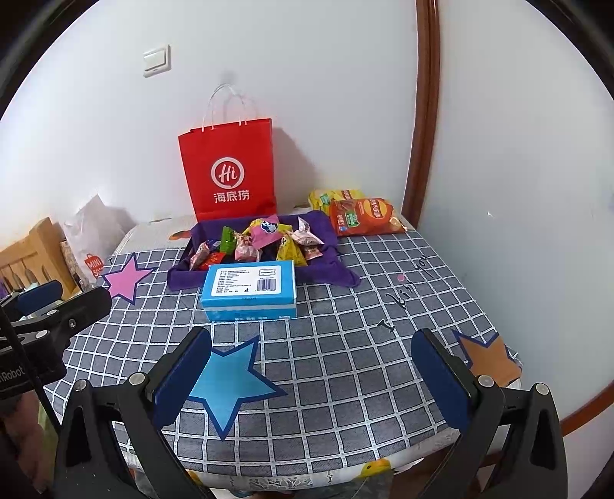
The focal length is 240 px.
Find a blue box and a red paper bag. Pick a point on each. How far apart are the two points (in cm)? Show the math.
Blue box: at (259, 290), depth ~ 36.1 cm
Red paper bag: at (226, 160), depth ~ 50.2 cm
Gap across the image ~ 31.0 cm
Depth gap = 50.2 - 36.1 = 14.1 cm
Distance = sqrt(gap across the image**2 + depth gap**2) = sqrt(31.0**2 + 14.1**2) = 34.1 cm
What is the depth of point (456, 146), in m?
0.52
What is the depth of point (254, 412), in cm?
25.8
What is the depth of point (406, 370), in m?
0.30
